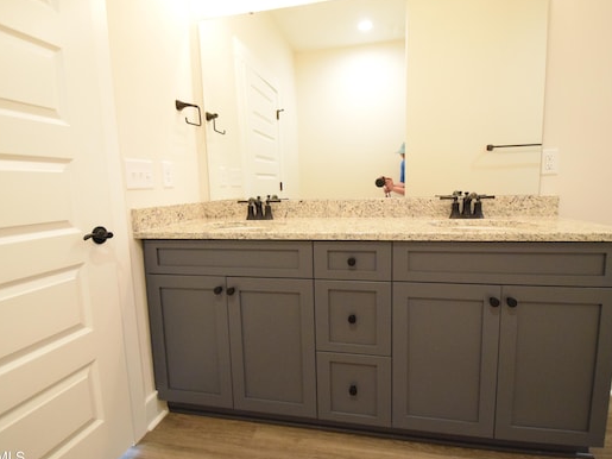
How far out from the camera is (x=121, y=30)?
4.29 ft

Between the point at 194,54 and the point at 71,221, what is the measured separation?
4.03 ft

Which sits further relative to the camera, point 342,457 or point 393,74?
point 393,74

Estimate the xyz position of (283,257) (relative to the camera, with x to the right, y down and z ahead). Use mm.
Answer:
(-97, 117, 1345)

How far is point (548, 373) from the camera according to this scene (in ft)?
3.98

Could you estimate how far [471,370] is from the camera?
49.7 inches

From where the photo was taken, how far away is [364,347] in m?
1.33

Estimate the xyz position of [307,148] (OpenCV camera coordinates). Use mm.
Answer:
(4, -470, 1844)

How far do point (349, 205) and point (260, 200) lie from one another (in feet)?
1.71

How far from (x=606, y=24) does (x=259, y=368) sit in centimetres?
221

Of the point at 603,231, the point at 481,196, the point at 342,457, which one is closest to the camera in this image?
the point at 603,231

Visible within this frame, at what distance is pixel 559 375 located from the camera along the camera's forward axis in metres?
1.21

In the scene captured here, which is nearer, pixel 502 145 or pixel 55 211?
pixel 55 211

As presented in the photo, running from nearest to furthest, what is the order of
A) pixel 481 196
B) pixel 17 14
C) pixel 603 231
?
1. pixel 17 14
2. pixel 603 231
3. pixel 481 196

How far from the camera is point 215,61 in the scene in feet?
6.13

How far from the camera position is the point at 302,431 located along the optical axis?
1470 millimetres

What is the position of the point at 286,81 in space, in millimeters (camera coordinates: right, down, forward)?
(-111, -846, 1820)

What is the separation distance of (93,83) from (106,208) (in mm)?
459

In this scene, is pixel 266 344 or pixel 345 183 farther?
pixel 345 183

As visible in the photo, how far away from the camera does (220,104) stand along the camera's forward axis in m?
1.91

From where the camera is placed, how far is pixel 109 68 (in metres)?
1.23

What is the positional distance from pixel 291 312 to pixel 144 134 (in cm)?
103

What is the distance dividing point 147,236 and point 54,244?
0.39 m
